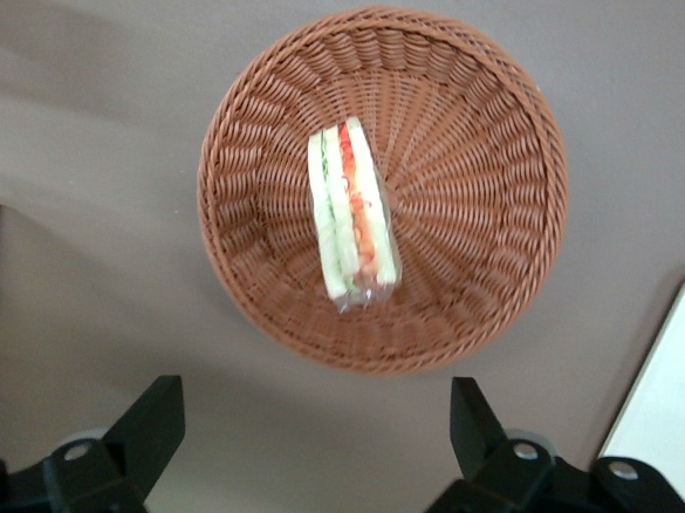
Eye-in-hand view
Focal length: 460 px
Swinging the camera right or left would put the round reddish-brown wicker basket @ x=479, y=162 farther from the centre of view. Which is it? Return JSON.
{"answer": "left"}

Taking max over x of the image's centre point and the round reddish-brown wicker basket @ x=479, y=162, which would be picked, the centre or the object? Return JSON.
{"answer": "the object"}

